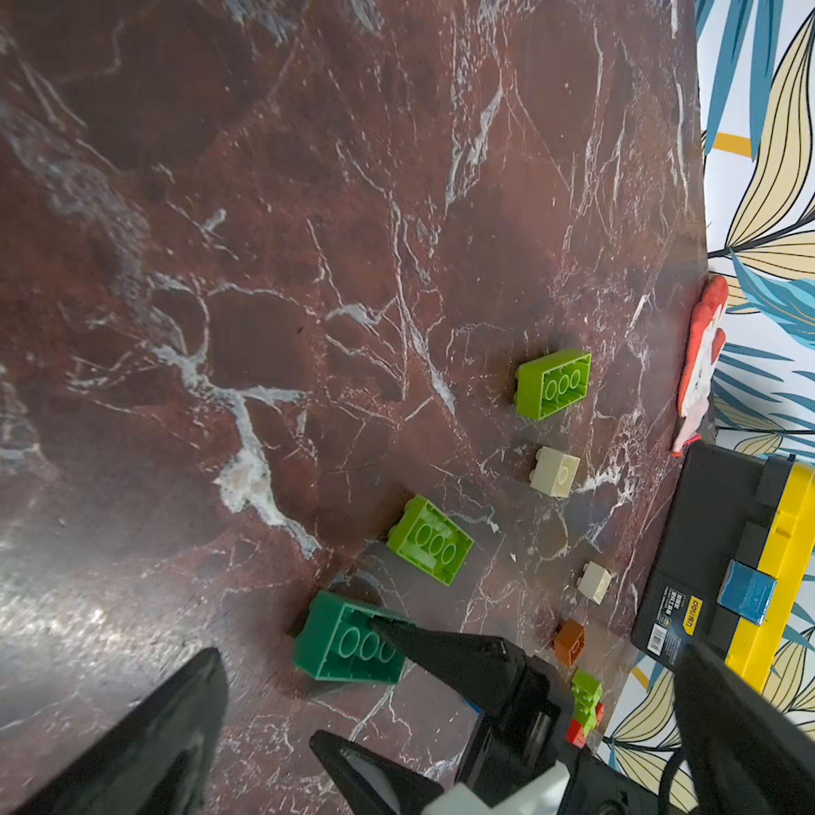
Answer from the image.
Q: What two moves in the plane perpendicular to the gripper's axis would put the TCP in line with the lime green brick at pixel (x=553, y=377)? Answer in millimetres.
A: 70 millimetres right and 37 millimetres down.
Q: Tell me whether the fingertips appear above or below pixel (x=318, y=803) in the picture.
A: Above.
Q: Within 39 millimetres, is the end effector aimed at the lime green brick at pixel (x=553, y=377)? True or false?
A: false
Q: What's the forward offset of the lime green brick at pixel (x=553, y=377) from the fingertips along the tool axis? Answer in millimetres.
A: Roughly 224 millimetres.
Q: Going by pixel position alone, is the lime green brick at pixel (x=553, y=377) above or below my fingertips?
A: Above.
